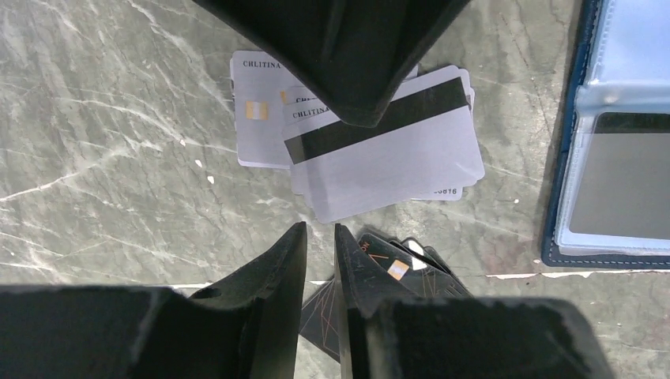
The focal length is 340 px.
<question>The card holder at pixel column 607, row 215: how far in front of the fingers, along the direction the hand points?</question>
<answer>0.007 m</answer>
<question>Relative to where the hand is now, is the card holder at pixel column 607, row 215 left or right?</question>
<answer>right</answer>
